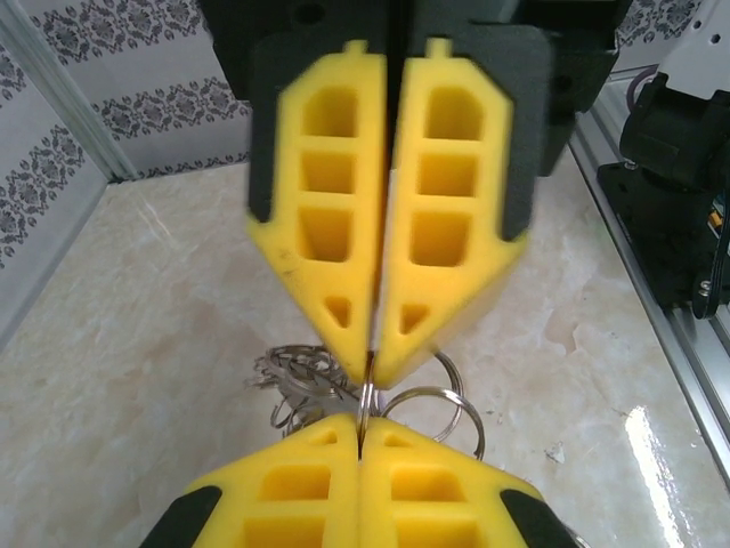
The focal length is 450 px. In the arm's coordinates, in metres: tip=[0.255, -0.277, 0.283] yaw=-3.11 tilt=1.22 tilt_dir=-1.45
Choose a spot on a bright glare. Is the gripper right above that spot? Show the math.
Bright glare: at (655, 451)
Going straight down, the gripper lands: below the image
Error right in the image ≈ 0.156 m
Error up in the image ≈ 0.090 m
Image right, in the arm's axes = (cos(yaw), sin(yaw)) = (cos(-3.11), sin(-3.11)) = (-1.000, -0.032)
Image up, in the arm's axes = (-sin(yaw), cos(yaw)) = (0.032, -1.000)
Move = error right · image right + error up · image up = 0.156 · (-1.000, -0.032) + 0.090 · (0.032, -1.000) = (-0.153, -0.095) m
Target = tip + move = (0.255, -0.277) + (-0.153, -0.095) = (0.102, -0.372) m
Distance to move = √((-0.153)² + (-0.095)²) = 0.180 m
Lined up (within 0.02 m)? 0.180 ≥ 0.02, so no
